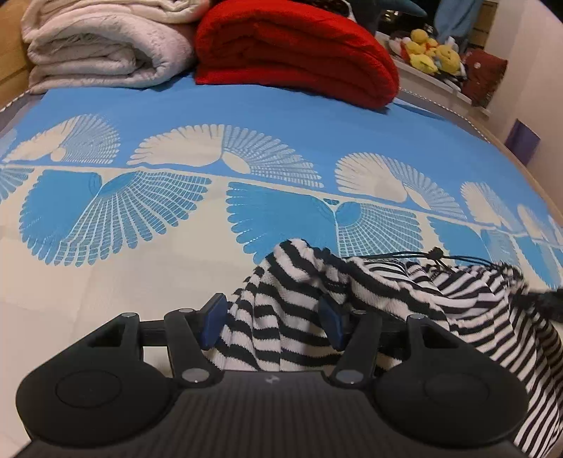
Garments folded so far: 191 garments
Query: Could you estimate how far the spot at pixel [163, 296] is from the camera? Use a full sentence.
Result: Measured from the camera, the spot at pixel [163, 296] is 20.7 centimeters away.
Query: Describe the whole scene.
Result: A bed is covered with a blue and cream sheet printed with fan-like shapes, and a rumpled zebra-striped garment lies on it in front of a black gripper. Folded cream and red bedding is piled at the far side, with yellow plush-looking items in the background at the upper right.
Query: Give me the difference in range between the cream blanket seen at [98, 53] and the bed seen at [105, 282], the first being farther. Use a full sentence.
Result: The distance from the camera to the cream blanket seen at [98, 53] minus the distance to the bed seen at [105, 282] comes out to 24.3 centimeters.
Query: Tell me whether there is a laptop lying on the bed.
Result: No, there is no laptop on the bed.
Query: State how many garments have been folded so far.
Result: So far, 191 garments have been folded.
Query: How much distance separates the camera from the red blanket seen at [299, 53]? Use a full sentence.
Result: The red blanket seen at [299, 53] is at a depth of 53.7 centimeters.
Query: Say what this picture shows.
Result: A black gripper is positioned over a crumpled black-and-white striped garment on a bed with a blue and cream patterned sheet.
